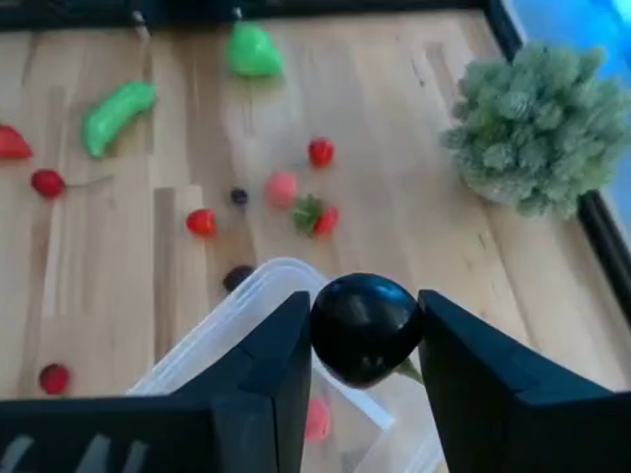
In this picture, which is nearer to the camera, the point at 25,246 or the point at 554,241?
the point at 25,246

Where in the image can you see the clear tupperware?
(226, 331)

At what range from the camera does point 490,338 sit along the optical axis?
0.254ft

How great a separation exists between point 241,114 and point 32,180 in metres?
0.20

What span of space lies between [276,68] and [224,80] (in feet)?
0.20

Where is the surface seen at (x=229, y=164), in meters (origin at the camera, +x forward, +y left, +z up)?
(0.425, 0.085, 0.071)

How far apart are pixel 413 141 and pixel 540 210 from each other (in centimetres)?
15.3

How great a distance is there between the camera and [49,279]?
36.2 cm

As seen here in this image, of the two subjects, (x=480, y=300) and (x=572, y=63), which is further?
(x=480, y=300)

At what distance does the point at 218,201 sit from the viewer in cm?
40.6

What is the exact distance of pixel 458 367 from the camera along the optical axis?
78mm

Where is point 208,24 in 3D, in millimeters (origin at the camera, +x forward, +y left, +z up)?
(509, 128, 253)

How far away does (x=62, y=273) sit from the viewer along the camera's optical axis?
1.198 feet

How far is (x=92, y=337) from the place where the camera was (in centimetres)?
34.5

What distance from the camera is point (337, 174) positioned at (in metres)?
0.43

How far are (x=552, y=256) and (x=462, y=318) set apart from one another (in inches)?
14.79

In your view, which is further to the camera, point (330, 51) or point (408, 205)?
point (330, 51)

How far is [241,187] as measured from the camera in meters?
0.41
